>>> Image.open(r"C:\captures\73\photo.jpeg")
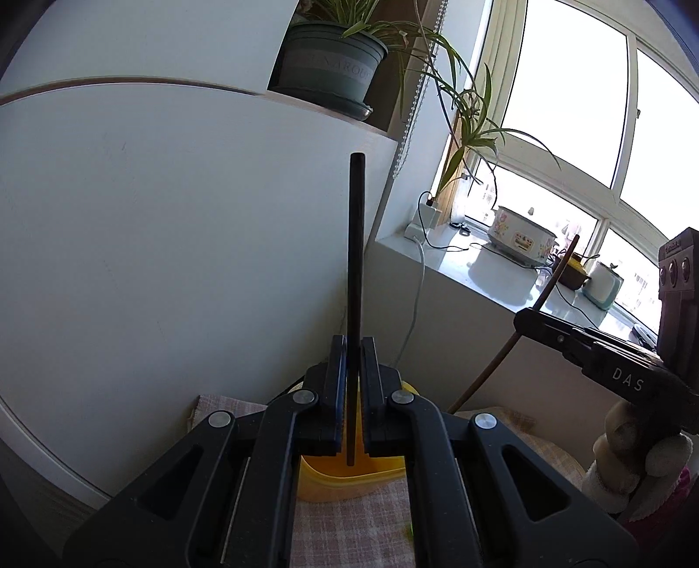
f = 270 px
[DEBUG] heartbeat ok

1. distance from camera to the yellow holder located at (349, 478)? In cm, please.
about 16.6 centimetres
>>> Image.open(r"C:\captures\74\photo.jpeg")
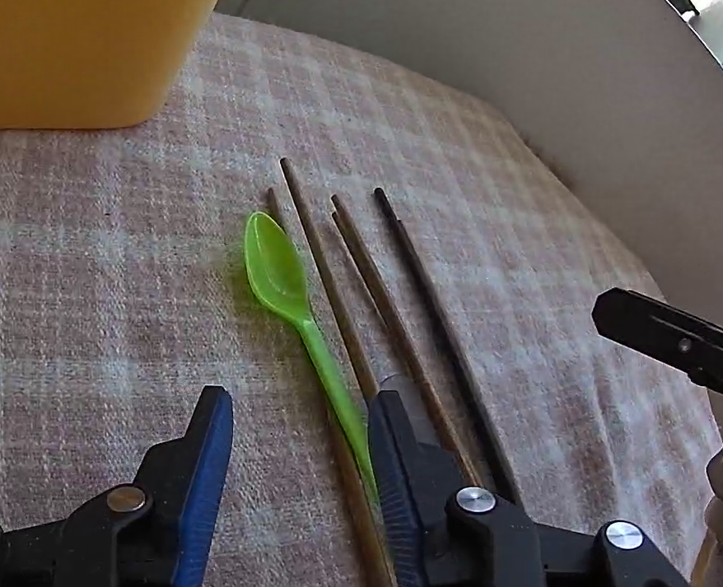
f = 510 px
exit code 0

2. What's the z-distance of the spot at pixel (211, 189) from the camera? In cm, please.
about 19.1 centimetres
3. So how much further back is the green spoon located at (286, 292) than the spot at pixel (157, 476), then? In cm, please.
about 9.7 centimetres
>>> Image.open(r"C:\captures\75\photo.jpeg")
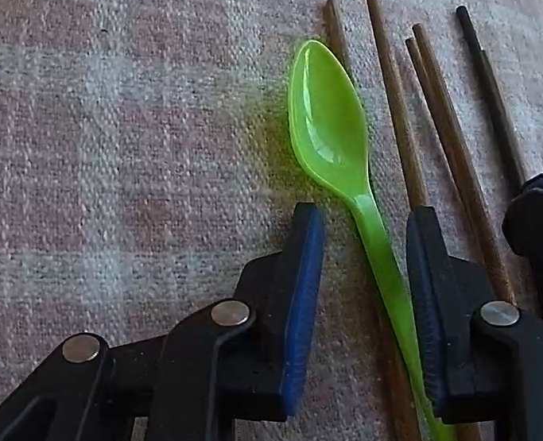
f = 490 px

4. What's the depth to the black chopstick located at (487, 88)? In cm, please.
about 16.2 centimetres
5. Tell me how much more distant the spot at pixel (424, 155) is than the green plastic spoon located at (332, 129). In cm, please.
about 2.2 centimetres
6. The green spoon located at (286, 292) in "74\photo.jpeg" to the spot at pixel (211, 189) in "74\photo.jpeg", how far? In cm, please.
about 5.5 centimetres
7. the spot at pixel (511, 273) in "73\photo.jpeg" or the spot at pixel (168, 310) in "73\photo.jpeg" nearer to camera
the spot at pixel (168, 310) in "73\photo.jpeg"
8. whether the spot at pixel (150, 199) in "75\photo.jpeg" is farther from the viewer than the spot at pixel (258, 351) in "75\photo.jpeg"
yes
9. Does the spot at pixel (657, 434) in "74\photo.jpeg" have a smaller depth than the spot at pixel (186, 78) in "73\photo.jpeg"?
no
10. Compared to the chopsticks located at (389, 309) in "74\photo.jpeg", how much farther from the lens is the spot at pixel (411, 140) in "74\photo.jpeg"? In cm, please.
about 8.8 centimetres
